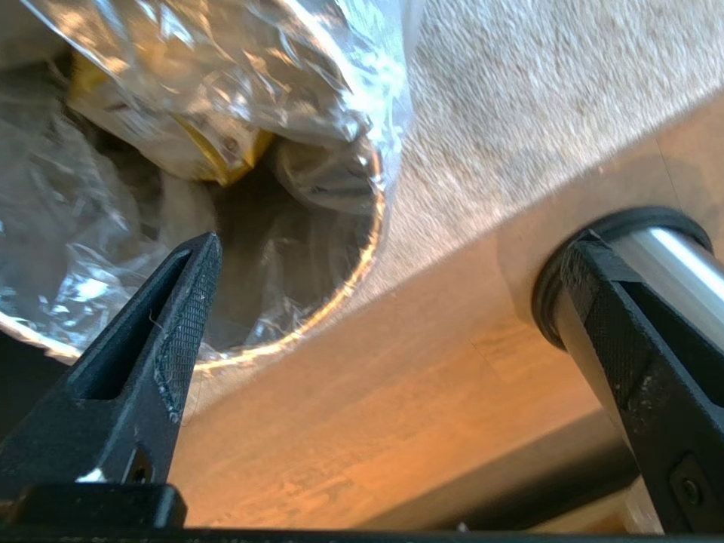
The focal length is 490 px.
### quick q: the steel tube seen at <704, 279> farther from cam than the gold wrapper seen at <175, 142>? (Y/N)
Y.

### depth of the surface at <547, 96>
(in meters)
Around 0.493 meters.

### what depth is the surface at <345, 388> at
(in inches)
Around 28.4 inches.

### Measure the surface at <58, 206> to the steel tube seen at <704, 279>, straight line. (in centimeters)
Around 55.9 centimeters.

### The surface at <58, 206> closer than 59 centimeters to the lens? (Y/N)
Y.

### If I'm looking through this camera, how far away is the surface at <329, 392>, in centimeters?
Around 72.2 centimeters.

